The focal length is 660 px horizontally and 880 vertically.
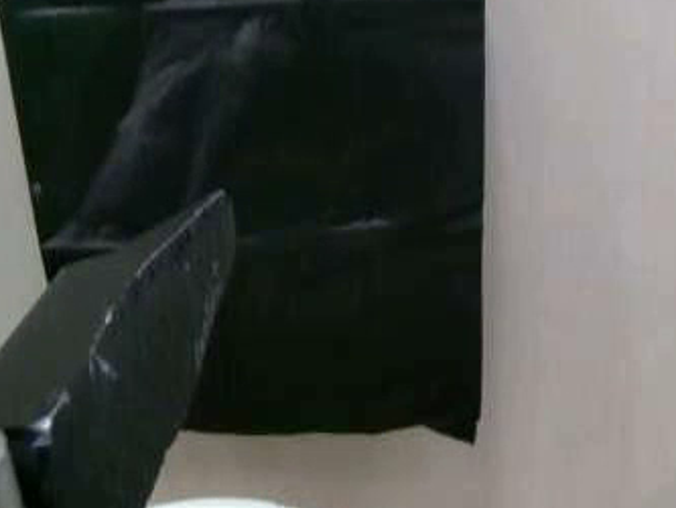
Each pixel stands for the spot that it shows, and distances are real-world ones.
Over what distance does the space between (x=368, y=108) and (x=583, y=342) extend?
0.234 m

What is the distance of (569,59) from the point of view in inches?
17.91

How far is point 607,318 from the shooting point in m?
0.504

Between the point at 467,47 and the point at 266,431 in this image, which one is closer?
the point at 467,47

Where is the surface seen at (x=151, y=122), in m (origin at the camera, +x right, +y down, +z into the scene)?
(-0.121, -0.066, 0.455)

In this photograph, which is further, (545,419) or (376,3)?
(545,419)

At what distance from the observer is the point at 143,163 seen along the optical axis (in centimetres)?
46.4

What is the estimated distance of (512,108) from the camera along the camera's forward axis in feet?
1.548

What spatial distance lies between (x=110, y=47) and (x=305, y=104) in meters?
0.128

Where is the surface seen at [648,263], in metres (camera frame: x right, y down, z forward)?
(0.241, 0.006, 0.487)

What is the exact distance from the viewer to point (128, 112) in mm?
454

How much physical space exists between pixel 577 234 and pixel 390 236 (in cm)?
15.2

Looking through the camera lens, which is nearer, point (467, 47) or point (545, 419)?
point (467, 47)

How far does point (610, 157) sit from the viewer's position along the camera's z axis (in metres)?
0.469

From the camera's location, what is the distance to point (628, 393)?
519mm

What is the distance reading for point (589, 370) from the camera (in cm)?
51.9

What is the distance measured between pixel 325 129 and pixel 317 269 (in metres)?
0.076

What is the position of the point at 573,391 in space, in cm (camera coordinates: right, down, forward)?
(19.2, 8.4, 52.6)

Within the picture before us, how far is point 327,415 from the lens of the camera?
49.9 centimetres

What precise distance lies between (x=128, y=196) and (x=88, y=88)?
0.192ft

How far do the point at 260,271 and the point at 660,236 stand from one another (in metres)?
0.300
